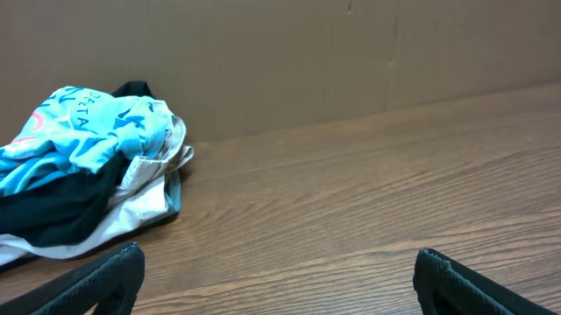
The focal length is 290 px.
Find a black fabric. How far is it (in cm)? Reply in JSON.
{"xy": [51, 214], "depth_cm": 30.5}
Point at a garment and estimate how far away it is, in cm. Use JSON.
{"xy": [86, 123], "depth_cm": 39.7}
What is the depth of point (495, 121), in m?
0.555
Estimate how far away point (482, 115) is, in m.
0.582
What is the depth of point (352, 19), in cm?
53.9
